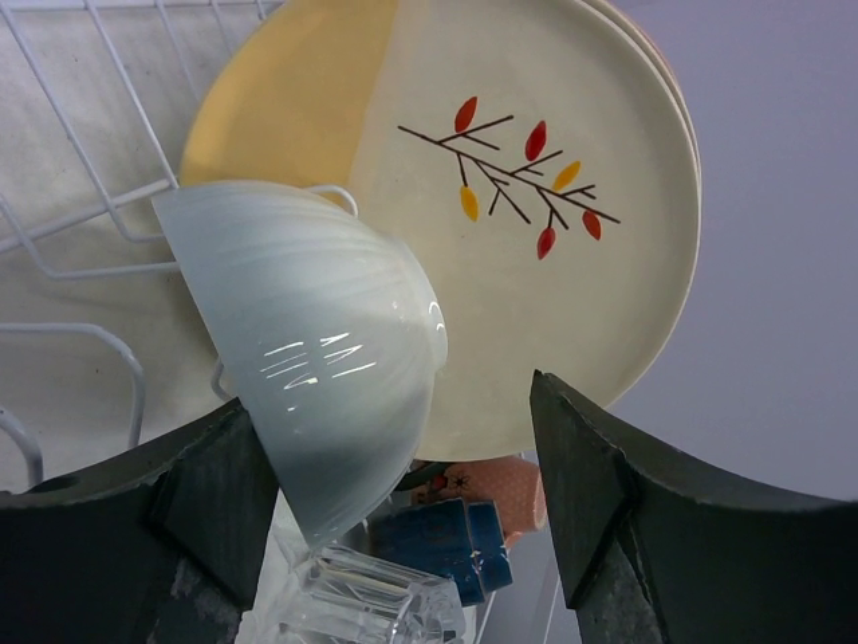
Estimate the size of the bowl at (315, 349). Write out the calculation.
Real size ≈ 8.6 cm
Opposite edges: (259, 182), (399, 480)
Size in the image = √((399 - 259)² + (480 - 182)²) = 329 px
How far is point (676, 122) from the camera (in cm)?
17.7
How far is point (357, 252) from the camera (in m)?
0.132
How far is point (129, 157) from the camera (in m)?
0.206
